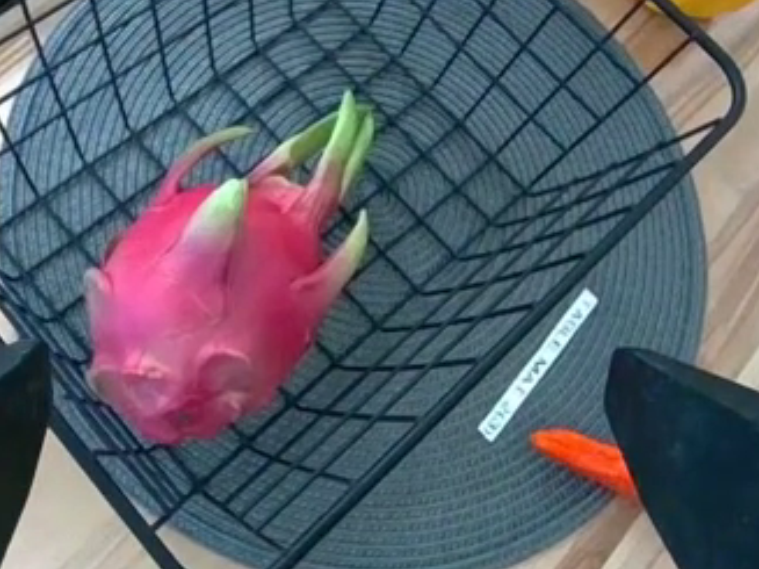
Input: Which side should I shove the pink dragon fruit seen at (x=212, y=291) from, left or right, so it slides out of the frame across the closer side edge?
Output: Right
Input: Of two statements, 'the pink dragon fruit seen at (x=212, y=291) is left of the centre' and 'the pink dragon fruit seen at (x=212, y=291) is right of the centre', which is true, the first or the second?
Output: The first
